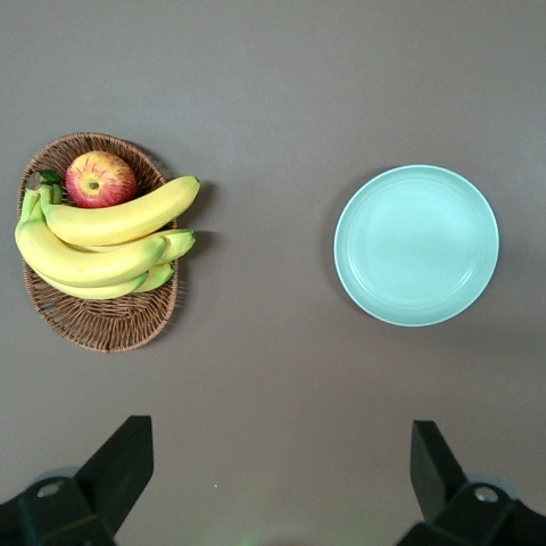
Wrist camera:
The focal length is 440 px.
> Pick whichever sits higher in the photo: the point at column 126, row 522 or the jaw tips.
the jaw tips
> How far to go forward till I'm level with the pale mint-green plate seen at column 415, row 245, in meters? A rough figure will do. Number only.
0.40
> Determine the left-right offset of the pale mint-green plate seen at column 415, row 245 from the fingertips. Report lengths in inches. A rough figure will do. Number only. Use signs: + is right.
+6
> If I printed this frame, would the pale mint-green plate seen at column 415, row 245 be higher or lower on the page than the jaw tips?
higher
